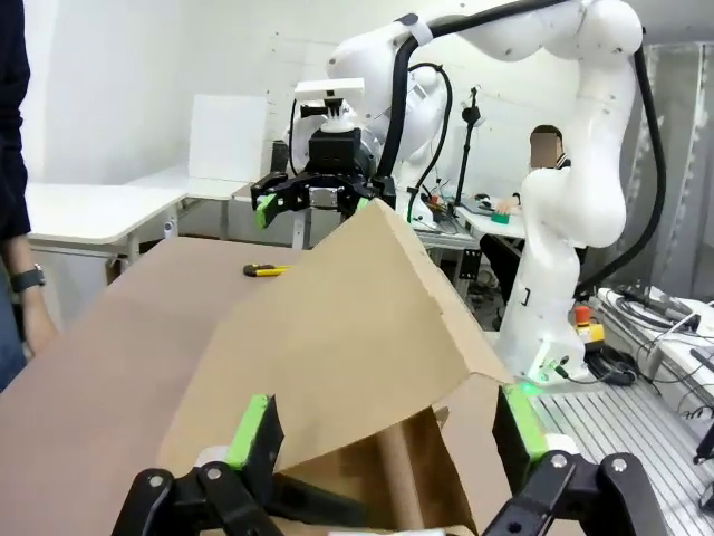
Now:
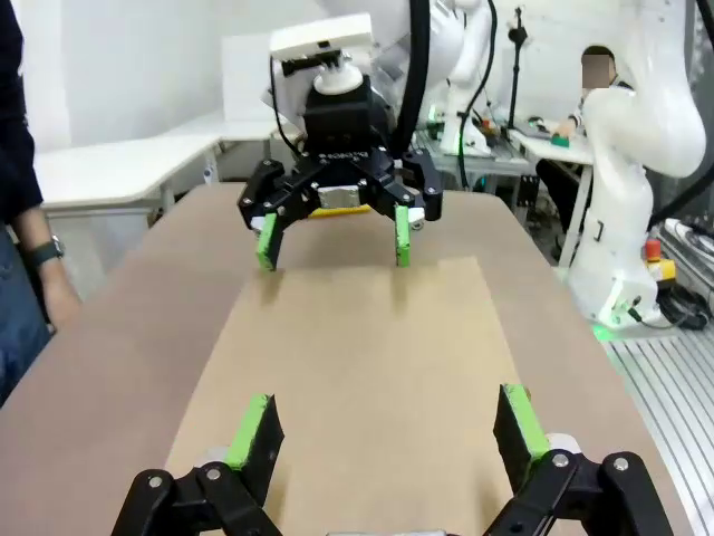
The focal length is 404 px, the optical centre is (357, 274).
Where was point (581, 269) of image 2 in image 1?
[510, 332]
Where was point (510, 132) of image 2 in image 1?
[456, 208]
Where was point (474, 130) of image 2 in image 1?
[423, 205]
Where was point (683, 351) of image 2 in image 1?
[610, 404]
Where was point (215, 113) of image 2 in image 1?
[179, 168]
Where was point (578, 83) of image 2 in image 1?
[526, 161]
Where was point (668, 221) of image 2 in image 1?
[601, 290]
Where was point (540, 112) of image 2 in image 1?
[487, 189]
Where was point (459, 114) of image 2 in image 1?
[409, 189]
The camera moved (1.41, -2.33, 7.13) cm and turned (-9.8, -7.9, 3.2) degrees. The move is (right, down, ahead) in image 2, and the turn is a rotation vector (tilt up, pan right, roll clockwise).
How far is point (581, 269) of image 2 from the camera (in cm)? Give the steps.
In image 1: (510, 332)
Lens distortion: too large to triangulate
Depth ~ 61.2 cm
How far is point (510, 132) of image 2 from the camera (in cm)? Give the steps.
In image 1: (456, 208)
Lens distortion: too large to triangulate
Depth ~ 186.3 cm
